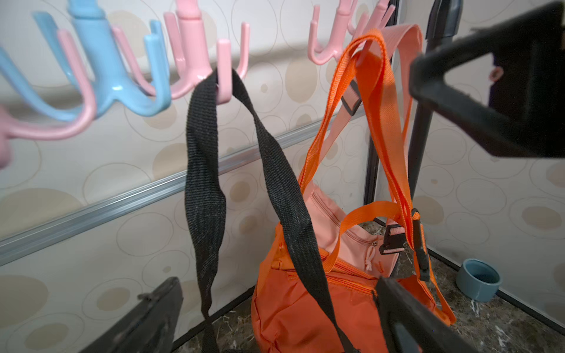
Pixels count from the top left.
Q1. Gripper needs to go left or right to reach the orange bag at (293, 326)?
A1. right

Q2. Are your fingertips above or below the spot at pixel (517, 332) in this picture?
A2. above

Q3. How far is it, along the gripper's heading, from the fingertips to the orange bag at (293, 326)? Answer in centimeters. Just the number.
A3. 10.1

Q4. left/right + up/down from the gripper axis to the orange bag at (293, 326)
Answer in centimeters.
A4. right: 1.9, down: 22.4

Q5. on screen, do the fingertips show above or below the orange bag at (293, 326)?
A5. above

